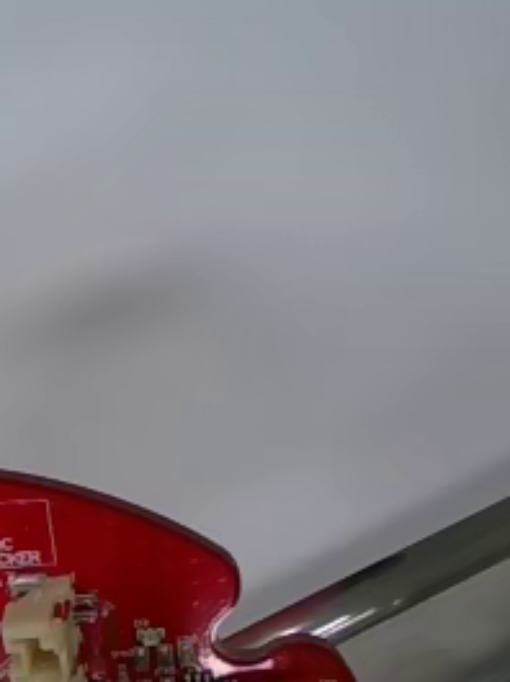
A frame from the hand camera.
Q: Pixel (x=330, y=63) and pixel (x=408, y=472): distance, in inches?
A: 3.1 inches.
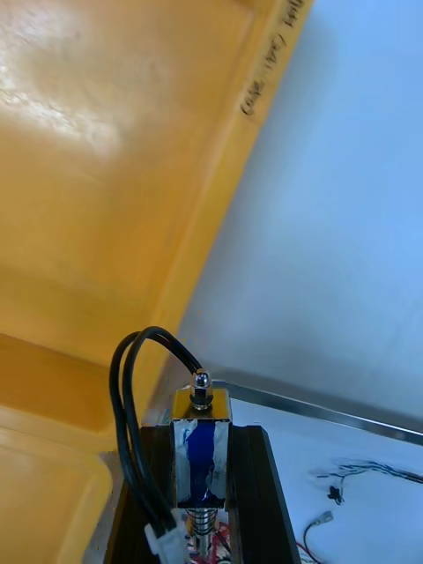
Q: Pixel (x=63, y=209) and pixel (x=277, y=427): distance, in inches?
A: 9.7 inches.
